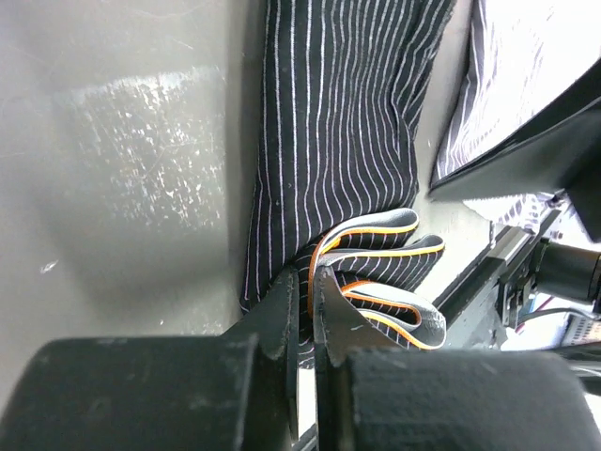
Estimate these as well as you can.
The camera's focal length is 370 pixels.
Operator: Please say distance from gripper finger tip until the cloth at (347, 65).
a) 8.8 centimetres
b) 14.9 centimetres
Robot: a
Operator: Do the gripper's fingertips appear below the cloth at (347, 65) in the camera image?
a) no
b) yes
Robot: b
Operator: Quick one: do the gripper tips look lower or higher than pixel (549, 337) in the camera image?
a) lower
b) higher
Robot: b
